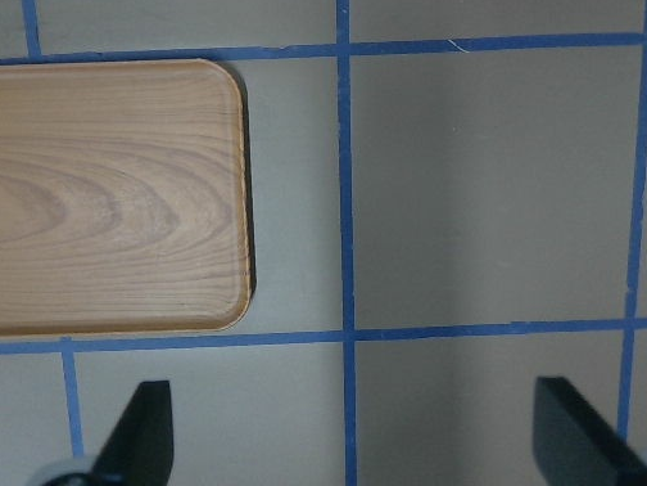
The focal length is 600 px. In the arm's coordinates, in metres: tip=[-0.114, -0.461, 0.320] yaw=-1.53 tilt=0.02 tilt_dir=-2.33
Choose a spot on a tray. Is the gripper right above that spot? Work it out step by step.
Tray: pixel (69, 197)
Spot straight below the gripper: (313, 197)
Error right in the picture ≈ -0.200 m
Error up in the picture ≈ 0.005 m
Picture right, in the arm's axes = (cos(yaw), sin(yaw)) = (cos(-1.53), sin(-1.53)) = (0.041, -0.999)
Picture up, in the arm's axes = (-sin(yaw), cos(yaw)) = (0.999, 0.041)
Move = error right · picture right + error up · picture up = -0.200 · (0.041, -0.999) + 0.005 · (0.999, 0.041) = (-0.003, 0.200) m
New position = tip + move = (-0.114, -0.461) + (-0.003, 0.200) = (-0.117, -0.261) m
Length of the move = √((-0.003)² + 0.200²) = 0.200 m
Lined up (within 0.02 m)? 0.200 ≥ 0.02, so no
